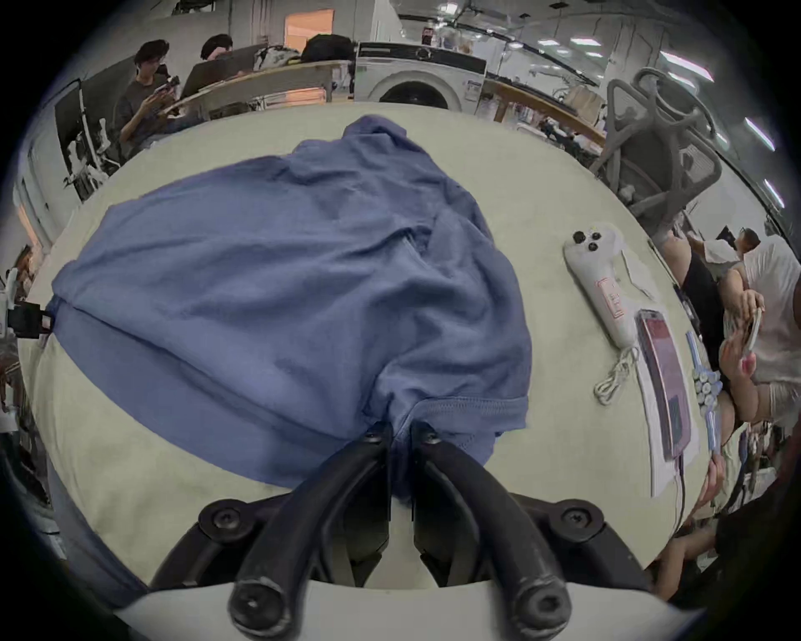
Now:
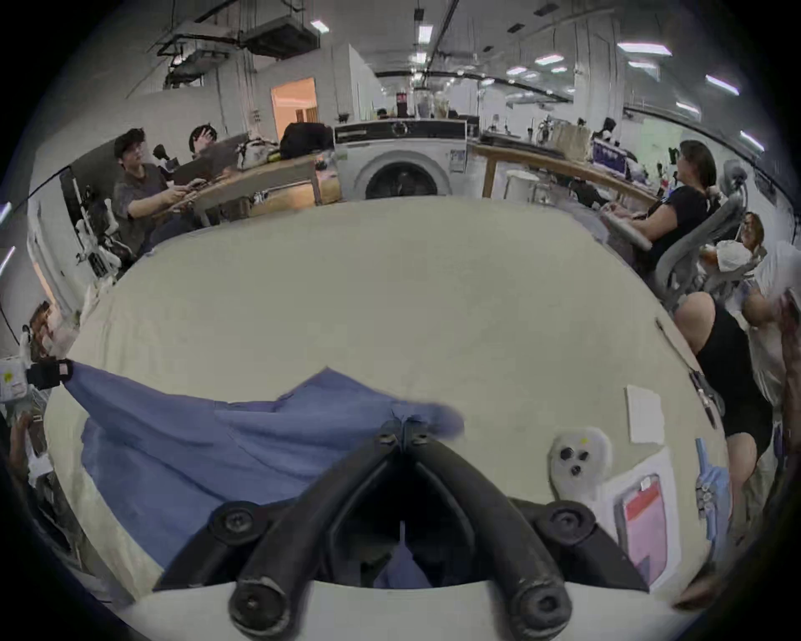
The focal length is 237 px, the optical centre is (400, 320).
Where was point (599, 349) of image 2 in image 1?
[591, 218]
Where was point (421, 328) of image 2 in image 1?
[438, 155]
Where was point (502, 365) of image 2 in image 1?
[509, 188]
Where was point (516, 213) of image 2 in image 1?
[522, 137]
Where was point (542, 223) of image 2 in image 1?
[544, 149]
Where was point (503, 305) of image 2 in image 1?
[508, 165]
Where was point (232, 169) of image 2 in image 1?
[247, 71]
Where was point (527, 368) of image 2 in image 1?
[531, 197]
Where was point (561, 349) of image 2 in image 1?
[558, 202]
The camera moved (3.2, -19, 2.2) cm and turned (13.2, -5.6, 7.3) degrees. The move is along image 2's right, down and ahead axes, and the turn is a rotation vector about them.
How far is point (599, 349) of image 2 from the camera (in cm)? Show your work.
Match in image 1: (591, 218)
Lens distortion: too large to triangulate
Depth: about 27.3 cm
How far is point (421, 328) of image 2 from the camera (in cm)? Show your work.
Match in image 1: (438, 155)
Lens distortion: too large to triangulate
Depth: about 31.6 cm
